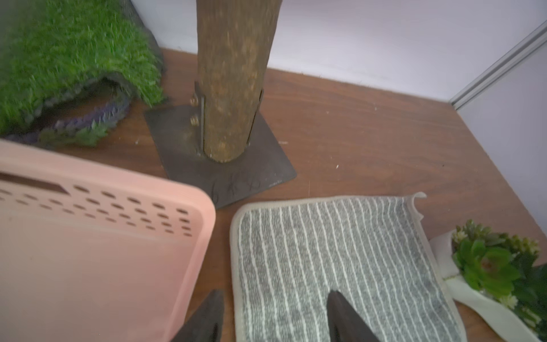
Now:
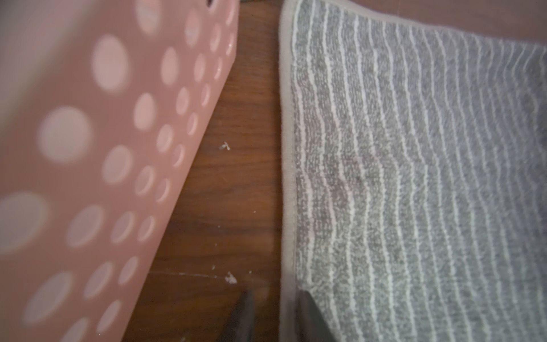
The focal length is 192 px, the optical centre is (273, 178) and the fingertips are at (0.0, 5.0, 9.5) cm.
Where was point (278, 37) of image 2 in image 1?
[229, 242]
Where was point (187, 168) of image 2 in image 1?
out of view
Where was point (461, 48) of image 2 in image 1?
[350, 211]
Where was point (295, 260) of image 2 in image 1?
out of view
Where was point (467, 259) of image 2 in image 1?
out of view
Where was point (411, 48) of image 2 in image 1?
[318, 219]
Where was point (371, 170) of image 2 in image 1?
[297, 326]
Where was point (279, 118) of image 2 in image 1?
[232, 302]
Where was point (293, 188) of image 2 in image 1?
out of view
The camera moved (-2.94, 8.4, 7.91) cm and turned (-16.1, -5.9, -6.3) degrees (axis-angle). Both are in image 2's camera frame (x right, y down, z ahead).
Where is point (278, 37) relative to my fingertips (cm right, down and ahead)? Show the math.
Match in image 1: (229, 242)
Lens distortion: small, but non-square pixels can throw off triangulation
Estimated depth: about 13.4 cm
Right of the camera: about 0.4 cm
Down from the camera: about -9.2 cm
Offset = (right, down, depth) - fingertips = (0.4, -9.2, 13.4) - (0.0, 5.0, 9.5) = (0.4, -14.2, 3.9) cm
Would closing now pinch that exact spot? no
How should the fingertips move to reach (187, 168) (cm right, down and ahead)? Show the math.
Match in image 1: out of view, so can't triangulate
Estimated depth: about 10.0 cm
Right of the camera = (x - centre x) * depth / focal length = (187 - 273) * 10.0 / 192 = -4.5 cm
Down from the camera = (y - centre y) * depth / focal length = (168 - 178) * 10.0 / 192 = -0.5 cm
Offset = (right, down, depth) - fingertips = (-4.5, -0.5, 10.0) - (0.0, 5.0, 9.5) = (-4.5, -5.5, 0.5) cm
Would closing now pinch that exact spot? no
